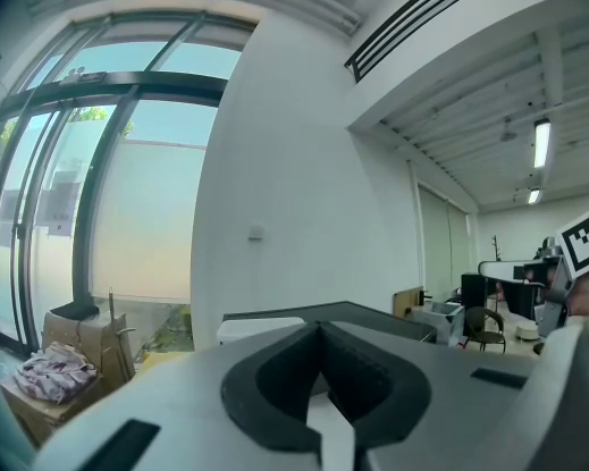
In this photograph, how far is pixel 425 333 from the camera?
14.64 inches

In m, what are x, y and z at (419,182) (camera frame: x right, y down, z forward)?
(1.894, -0.834, 2.157)

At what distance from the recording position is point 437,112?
1271mm

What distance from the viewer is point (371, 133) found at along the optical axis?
1670 mm

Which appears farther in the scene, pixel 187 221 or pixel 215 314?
pixel 187 221

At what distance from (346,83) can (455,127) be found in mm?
1509

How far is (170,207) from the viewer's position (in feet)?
3.950

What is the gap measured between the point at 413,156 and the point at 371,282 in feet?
6.344

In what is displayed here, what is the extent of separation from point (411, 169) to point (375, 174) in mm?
878

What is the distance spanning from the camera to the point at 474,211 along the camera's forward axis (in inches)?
127.87

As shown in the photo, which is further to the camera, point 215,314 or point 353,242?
point 353,242

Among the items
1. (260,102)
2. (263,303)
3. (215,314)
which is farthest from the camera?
(260,102)

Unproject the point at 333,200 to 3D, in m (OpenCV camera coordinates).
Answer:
(0.315, -0.293, 1.373)

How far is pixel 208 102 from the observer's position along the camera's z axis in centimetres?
136.9

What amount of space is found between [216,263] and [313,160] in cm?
106.7

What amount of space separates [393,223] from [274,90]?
177.9cm

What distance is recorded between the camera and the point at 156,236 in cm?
114.1

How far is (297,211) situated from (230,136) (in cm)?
72.5

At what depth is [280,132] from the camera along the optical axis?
1258 mm

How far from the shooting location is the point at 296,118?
1.334m

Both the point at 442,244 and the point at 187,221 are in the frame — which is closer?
the point at 187,221

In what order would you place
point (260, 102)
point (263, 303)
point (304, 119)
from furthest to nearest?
point (304, 119) > point (260, 102) > point (263, 303)

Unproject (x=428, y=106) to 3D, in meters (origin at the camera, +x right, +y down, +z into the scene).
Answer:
(1.403, -1.427, 1.254)
